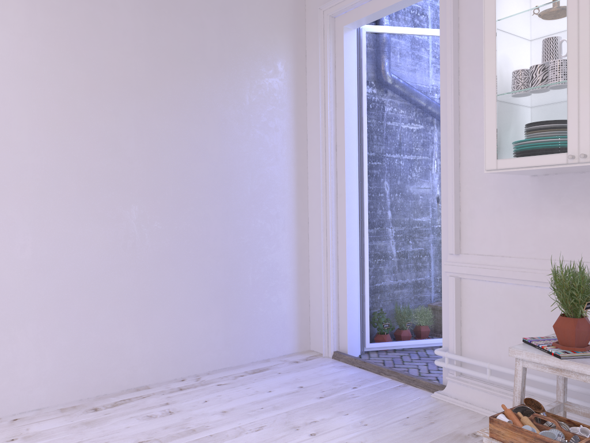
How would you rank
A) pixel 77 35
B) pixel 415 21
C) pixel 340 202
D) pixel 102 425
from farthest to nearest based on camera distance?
pixel 415 21 > pixel 340 202 > pixel 77 35 > pixel 102 425

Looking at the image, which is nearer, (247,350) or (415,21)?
(247,350)

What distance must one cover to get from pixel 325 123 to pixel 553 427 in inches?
98.8

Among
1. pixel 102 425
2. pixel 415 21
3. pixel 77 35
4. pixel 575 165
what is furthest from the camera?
pixel 415 21

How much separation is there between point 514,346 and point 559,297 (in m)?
0.27

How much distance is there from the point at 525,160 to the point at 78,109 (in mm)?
2385

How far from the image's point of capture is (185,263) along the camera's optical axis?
335cm

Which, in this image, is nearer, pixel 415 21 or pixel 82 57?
pixel 82 57

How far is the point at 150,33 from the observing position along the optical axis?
3.19m

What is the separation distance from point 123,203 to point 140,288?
1.74 feet

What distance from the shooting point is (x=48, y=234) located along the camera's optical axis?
2.85 metres

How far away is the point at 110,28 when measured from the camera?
9.99ft

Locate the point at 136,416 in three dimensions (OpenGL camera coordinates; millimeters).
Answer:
(-843, -1036, -2714)

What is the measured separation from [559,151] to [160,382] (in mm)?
2609

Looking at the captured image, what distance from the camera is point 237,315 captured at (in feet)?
11.7

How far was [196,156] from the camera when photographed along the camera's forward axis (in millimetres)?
3386

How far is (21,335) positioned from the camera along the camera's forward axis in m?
2.78

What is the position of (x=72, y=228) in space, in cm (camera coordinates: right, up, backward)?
(-127, -4, -293)

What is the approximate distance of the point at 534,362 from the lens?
6.33 feet

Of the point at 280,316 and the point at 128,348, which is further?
the point at 280,316

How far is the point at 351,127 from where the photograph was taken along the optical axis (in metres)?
3.70

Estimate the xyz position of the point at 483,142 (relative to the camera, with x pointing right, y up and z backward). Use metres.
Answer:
(1.00, 0.42, -2.72)

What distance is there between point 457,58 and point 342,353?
6.92 ft
